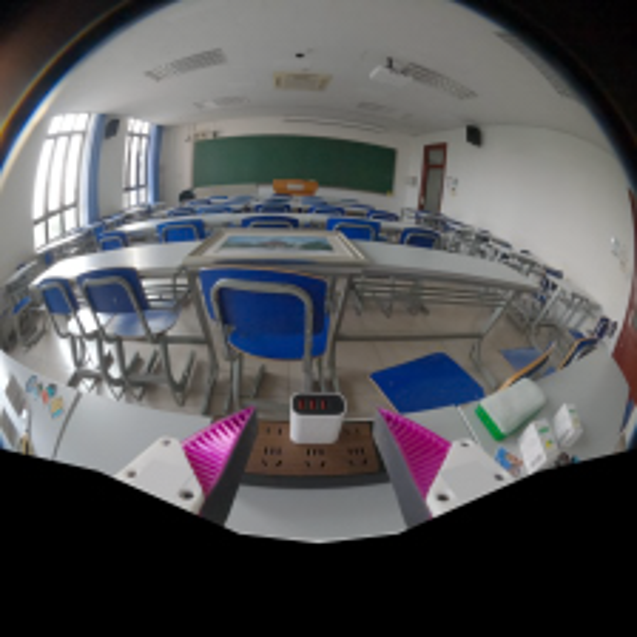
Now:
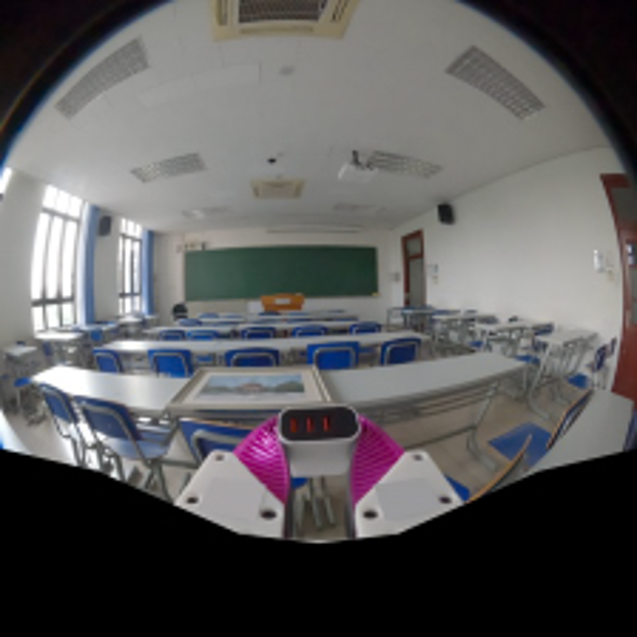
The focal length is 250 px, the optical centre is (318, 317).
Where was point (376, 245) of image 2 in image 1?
[397, 148]
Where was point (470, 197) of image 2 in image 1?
[501, 129]
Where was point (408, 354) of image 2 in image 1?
[427, 244]
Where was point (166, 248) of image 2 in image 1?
[175, 140]
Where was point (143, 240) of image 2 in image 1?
[151, 135]
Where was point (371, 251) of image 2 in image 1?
[390, 152]
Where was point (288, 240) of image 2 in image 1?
[305, 130]
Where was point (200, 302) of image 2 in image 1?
[208, 188]
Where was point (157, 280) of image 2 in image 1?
[164, 170]
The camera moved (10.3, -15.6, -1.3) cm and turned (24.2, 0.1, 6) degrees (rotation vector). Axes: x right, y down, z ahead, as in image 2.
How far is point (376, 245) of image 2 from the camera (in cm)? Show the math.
Match in image 1: (397, 148)
Lens distortion: too large to triangulate
Estimated depth ≈ 710.2 cm
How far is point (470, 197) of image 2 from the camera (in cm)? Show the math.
Match in image 1: (501, 129)
Lens distortion: too large to triangulate
Estimated depth ≈ 363.1 cm
